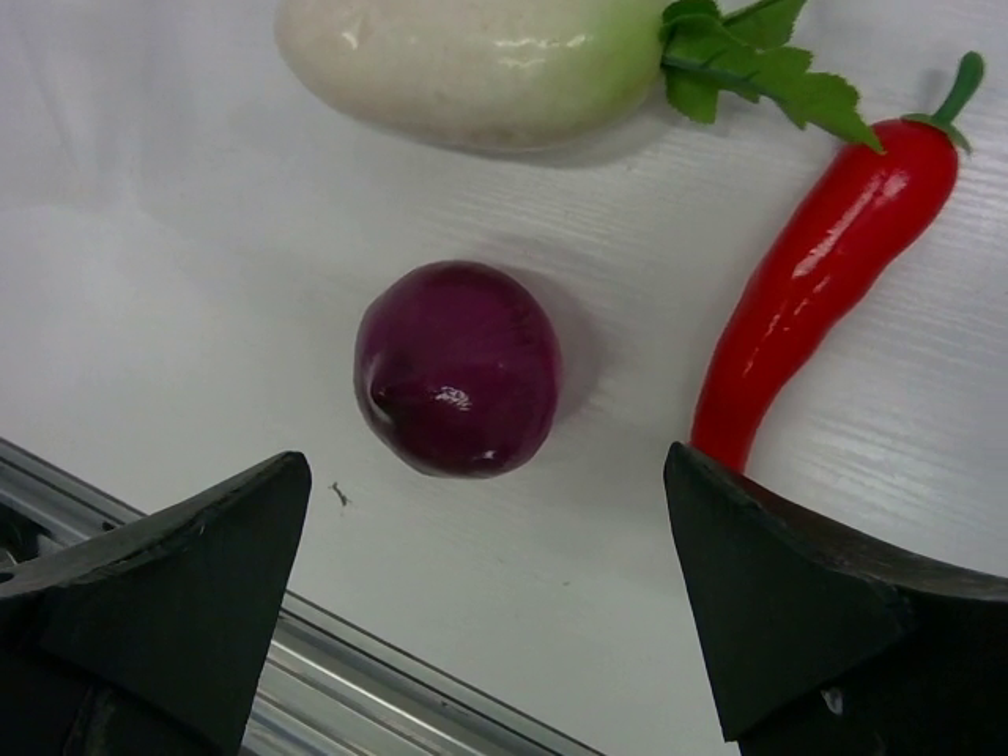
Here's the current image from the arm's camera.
(1) Do you know how wide the onion at 457,369 is? Answer in cm. Round it.
Solution: Approximately 7 cm
(2) What's the z-distance of the white radish from the camera? Answer in cm. Round it.
Solution: Approximately 17 cm
